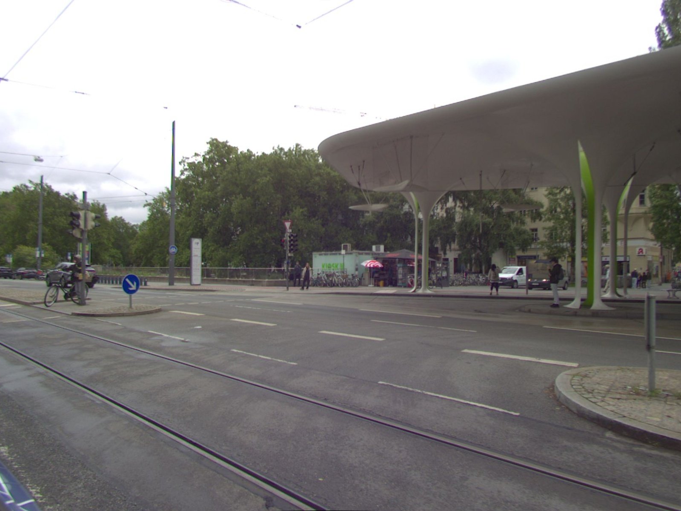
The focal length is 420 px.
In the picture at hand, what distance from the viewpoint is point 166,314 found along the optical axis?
1167 centimetres

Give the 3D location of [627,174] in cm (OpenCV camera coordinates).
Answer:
(1426, -391, 2157)

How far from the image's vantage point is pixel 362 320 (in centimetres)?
1163

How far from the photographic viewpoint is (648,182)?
2222 cm

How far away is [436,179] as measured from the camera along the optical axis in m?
23.6

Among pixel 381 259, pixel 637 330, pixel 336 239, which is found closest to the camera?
pixel 637 330

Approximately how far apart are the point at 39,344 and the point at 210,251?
60049 millimetres

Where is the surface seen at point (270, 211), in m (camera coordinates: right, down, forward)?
(-10.09, -6.13, 60.95)

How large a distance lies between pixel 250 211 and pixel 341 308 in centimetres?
5014

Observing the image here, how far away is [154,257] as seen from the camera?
78543mm

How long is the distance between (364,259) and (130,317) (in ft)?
86.2

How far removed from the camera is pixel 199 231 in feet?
235

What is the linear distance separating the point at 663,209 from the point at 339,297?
33964 mm

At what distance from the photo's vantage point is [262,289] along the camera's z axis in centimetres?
2733

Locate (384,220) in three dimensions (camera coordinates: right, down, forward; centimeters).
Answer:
(604, -463, 5816)

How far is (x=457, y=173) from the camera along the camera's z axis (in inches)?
923

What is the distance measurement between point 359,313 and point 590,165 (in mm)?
9658

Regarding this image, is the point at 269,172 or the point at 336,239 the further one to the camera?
the point at 269,172

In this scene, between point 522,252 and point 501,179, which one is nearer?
point 501,179

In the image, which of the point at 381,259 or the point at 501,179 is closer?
the point at 501,179

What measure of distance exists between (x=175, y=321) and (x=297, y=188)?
57305 millimetres

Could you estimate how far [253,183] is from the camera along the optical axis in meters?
64.1

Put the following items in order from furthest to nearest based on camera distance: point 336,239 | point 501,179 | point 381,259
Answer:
point 336,239, point 381,259, point 501,179
